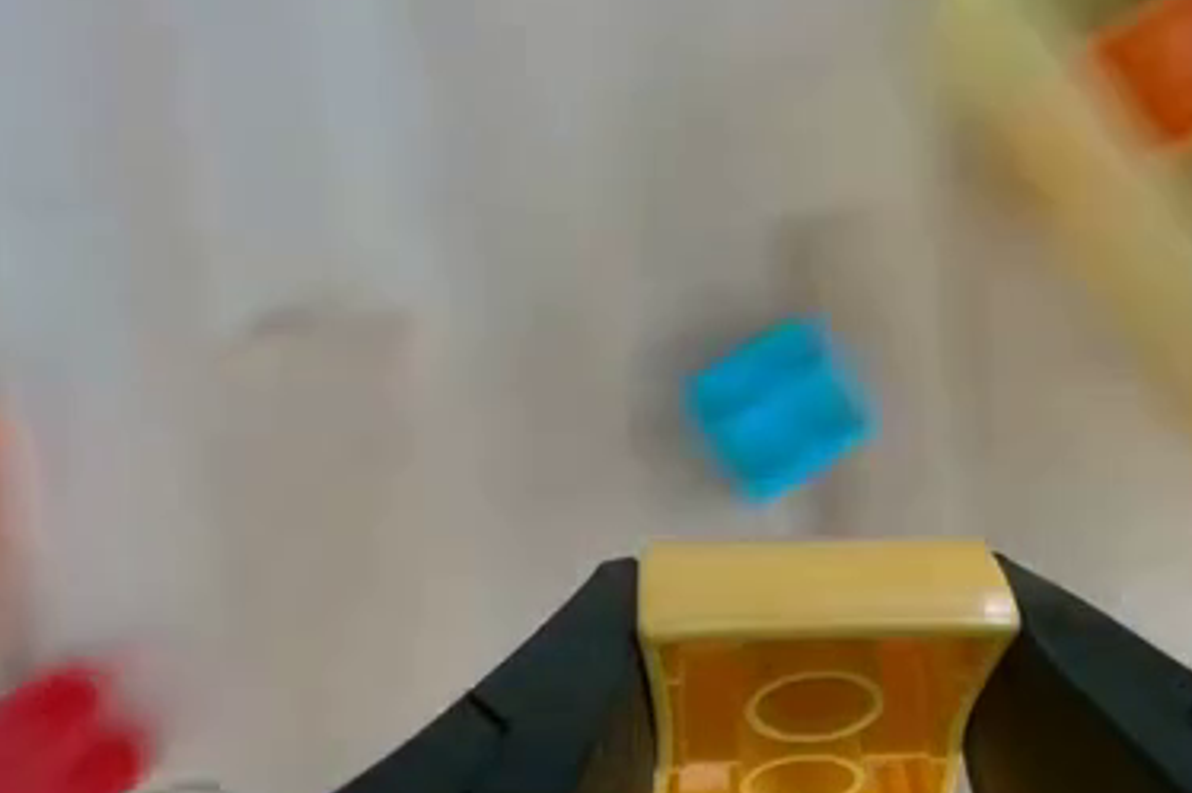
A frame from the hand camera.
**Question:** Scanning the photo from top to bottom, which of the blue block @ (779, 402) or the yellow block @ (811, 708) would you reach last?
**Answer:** The yellow block

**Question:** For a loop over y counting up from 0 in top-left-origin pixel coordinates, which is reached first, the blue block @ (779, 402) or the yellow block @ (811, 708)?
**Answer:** The blue block

